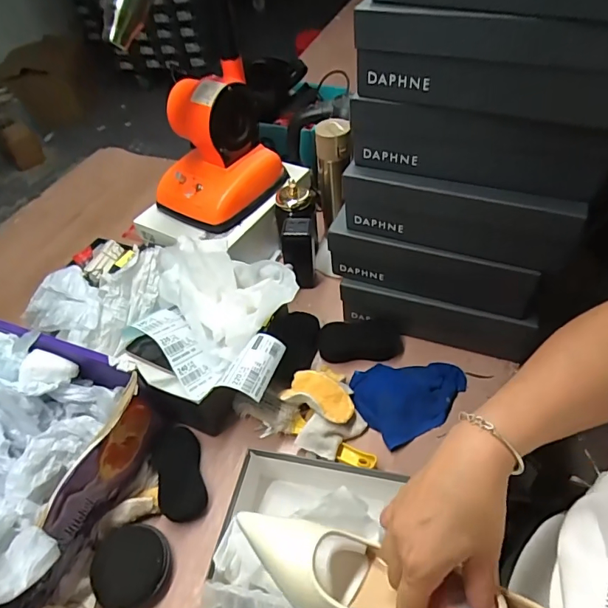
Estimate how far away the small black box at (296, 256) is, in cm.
85.2
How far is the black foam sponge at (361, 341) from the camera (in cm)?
76.6
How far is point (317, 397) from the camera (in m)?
0.658
